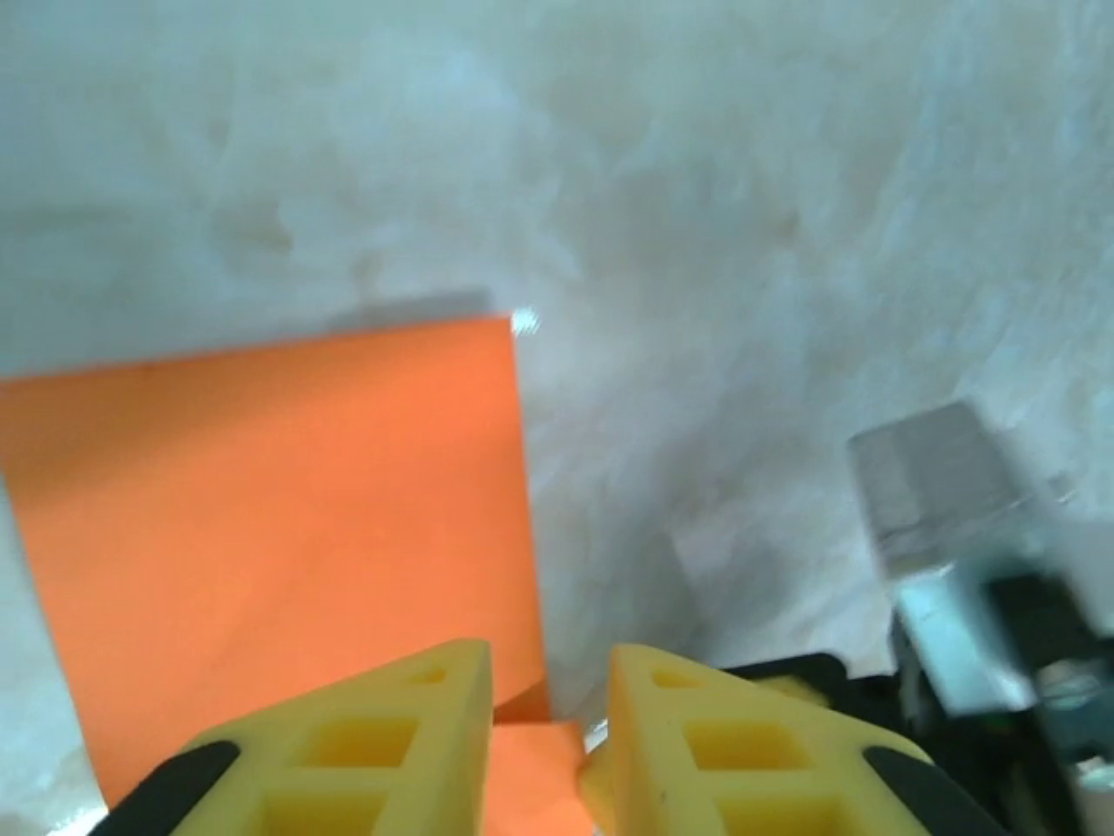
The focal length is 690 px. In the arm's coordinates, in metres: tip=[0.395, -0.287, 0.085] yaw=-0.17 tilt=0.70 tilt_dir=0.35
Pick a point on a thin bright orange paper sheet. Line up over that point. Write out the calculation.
Thin bright orange paper sheet: pixel (261, 523)
Spot straight below the gripper: (367, 548)
Offset right in the picture ≈ -0.022 m
Offset up in the picture ≈ 0.008 m
Picture right, in the arm's axes = (cos(yaw), sin(yaw)) = (cos(-0.17), sin(-0.17)) = (0.986, -0.169)
Picture up, in the arm's axes = (-sin(yaw), cos(yaw)) = (0.169, 0.986)
Move = offset right * picture right + offset up * picture up = -0.022 * (0.986, -0.169) + 0.008 * (0.169, 0.986) = (-0.020, 0.012) m
Goal = tip + move = (0.395, -0.287) + (-0.020, 0.012) = (0.375, -0.275) m
Distance to move = sqrt((-0.020)^2 + 0.012^2) = 0.023 m
Lined up before moving (within 0.02 m)? 0.023 >= 0.02, so no
